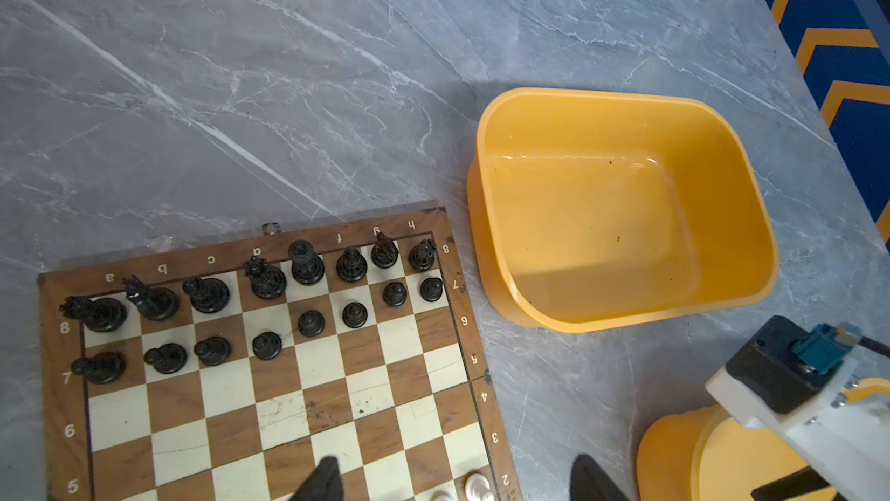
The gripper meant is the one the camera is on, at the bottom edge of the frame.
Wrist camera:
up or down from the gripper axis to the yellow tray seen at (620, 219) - Down
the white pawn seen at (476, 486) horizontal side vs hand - Right
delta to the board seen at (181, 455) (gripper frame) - Left: 148 millimetres, down: 85 millimetres and forward: 74 millimetres
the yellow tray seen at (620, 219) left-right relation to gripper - Right
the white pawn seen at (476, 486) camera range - 228 millimetres
